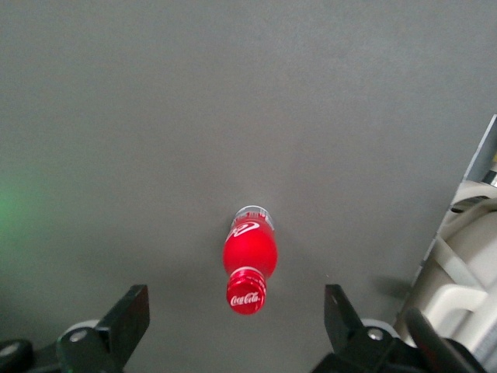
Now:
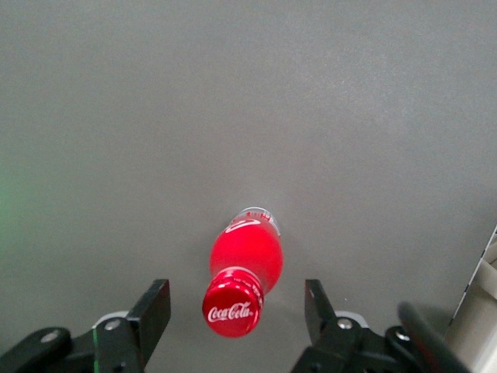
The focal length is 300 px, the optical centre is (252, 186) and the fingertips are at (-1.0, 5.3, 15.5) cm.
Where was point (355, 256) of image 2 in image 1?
[335, 242]
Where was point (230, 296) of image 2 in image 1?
[244, 288]
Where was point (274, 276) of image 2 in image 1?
[272, 266]
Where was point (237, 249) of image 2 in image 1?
[245, 252]
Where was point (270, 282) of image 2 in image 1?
[269, 271]
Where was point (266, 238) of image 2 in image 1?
[265, 239]
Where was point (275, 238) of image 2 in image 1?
[271, 236]
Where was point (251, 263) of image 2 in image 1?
[256, 262]
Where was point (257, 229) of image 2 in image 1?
[258, 232]
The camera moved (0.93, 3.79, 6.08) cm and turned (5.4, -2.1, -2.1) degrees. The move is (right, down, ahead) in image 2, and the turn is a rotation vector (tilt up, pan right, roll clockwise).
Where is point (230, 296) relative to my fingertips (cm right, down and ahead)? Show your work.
In image 1: (244, 288)
Lens distortion: small
With the camera's turn undone = (244, 288) rotated by (-5.4, 2.1, 2.1) degrees = (251, 320)
Disparity in y = 320 - 296 = 24 px
Pixels from centre = 320 - 186 = 134 px
Depth = (focal length * move down - pixels from centre * move ahead) / disparity = (300 * 3.79 - 134 * 6.08) / 24 = (1137 - 814.72) / 24 = 322.28 / 24 = 13.4 cm
Right of the camera = (x - centre x) * depth / focal length = (230 - 252) * 13.4 / 300 = -1.0 cm
Down from the camera = (y - centre y) * depth / focal length = (296 - 186) * 13.4 / 300 = 4.9 cm
Offset = (right, down, depth) - fingertips = (-1.0, 4.9, 13.4) - (-1.0, 5.3, 15.5) = (0.0, -0.4, -2.1) cm
Between the fingers? yes
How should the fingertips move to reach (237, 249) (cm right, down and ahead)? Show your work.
In image 1: (245, 252)
Lens distortion: small
With the camera's turn undone = (245, 252) rotated by (-5.4, 2.1, 2.1) degrees = (253, 282)
Disparity in y = 282 - 249 = 33 px
Pixels from centre = 282 - 186 = 96 px
Depth = (focal length * move down - pixels from centre * move ahead) / disparity = (300 * 3.79 - 96 * 6.08) / 33 = (1137 - 583.68) / 33 = 553.32 / 33 = 16.8 cm
Right of the camera = (x - centre x) * depth / focal length = (237 - 252) * 16.8 / 300 = -0.8 cm
Down from the camera = (y - centre y) * depth / focal length = (249 - 186) * 16.8 / 300 = 3.5 cm
Offset = (right, down, depth) - fingertips = (-0.8, 3.5, 16.8) - (-1.0, 5.3, 15.5) = (0.2, -1.8, 1.3) cm
Between the fingers? no
